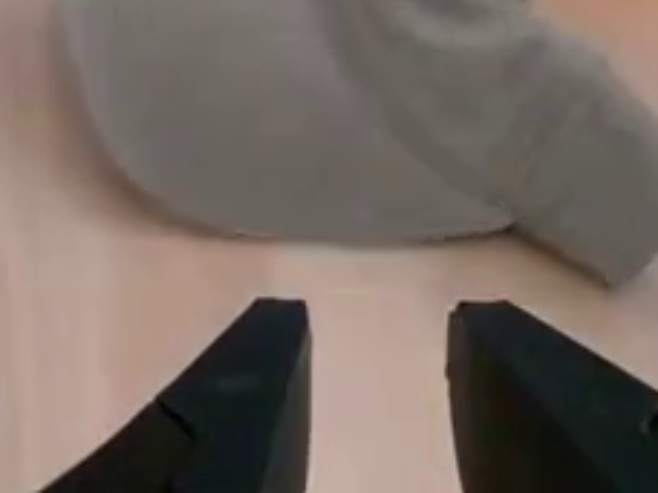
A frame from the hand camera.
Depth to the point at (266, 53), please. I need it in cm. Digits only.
27.8
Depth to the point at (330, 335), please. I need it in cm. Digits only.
26.9
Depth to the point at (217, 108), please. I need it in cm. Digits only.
27.4
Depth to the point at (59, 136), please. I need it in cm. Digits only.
28.9
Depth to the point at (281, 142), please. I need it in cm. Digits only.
27.8
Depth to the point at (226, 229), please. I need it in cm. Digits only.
28.0
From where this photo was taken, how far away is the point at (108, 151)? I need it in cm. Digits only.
29.0
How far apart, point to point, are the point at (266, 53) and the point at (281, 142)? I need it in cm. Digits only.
2.7
